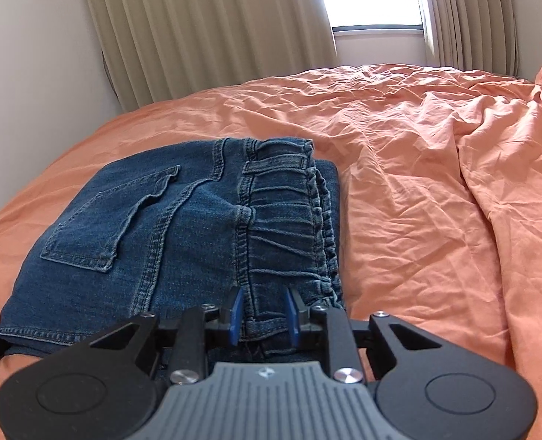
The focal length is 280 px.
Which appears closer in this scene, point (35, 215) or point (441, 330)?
point (441, 330)

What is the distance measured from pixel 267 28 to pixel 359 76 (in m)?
0.865

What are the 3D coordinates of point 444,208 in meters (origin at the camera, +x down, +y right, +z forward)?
(-0.011, 0.144, 0.198)

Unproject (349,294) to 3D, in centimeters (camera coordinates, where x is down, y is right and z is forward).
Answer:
(4.4, 4.7, 15.7)

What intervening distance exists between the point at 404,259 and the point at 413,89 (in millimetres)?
475

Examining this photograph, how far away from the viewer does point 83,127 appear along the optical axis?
130.4 cm

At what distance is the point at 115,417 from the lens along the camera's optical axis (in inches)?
1.48

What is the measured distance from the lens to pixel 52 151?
109.6 centimetres

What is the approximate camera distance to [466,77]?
0.544 m

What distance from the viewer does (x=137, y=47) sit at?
4.376 ft

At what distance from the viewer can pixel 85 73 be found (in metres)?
1.263

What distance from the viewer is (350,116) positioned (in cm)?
39.6

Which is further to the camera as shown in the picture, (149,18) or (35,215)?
(149,18)

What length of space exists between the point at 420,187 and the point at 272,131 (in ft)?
0.767

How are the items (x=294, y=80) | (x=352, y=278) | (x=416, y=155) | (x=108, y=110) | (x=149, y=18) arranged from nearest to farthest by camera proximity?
(x=352, y=278)
(x=416, y=155)
(x=294, y=80)
(x=149, y=18)
(x=108, y=110)

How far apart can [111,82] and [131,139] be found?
4.657 feet

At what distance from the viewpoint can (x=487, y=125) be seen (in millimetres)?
287

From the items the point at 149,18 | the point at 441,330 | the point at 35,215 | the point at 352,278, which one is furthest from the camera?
the point at 149,18

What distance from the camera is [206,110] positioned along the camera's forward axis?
628 mm

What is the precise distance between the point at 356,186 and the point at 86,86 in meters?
1.795

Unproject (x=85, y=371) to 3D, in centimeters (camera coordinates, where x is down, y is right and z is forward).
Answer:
(3.6, -4.5, 4.8)

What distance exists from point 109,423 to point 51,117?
1648 millimetres

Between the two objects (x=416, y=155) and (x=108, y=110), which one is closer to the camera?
(x=416, y=155)
